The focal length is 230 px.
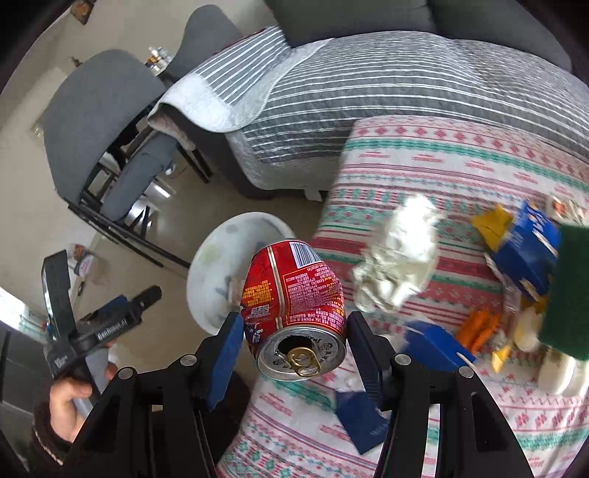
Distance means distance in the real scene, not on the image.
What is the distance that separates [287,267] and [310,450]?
0.168m

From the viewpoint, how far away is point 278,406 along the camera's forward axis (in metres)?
0.183

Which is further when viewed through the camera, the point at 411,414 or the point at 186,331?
the point at 186,331

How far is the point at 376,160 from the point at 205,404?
297mm

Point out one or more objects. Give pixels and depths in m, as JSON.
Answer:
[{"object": "white bin", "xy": [217, 271], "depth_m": 0.384}]

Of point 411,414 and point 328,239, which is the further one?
point 328,239

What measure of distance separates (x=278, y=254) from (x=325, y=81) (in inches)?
14.63

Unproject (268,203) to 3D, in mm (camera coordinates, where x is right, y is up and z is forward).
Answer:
(-103, 203, 817)

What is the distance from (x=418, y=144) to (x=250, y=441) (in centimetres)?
39.8

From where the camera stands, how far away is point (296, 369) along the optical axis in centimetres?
10.8

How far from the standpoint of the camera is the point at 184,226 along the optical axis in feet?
3.391

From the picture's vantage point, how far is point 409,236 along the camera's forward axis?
140mm

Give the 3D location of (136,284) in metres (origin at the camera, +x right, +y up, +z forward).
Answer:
(-0.883, -0.139, 1.029)

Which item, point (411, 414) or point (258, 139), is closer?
point (411, 414)

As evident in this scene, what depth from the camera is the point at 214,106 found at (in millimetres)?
447

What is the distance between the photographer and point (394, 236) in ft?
0.466

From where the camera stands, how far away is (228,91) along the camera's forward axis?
1.514 feet

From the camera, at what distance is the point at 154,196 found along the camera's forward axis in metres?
1.493
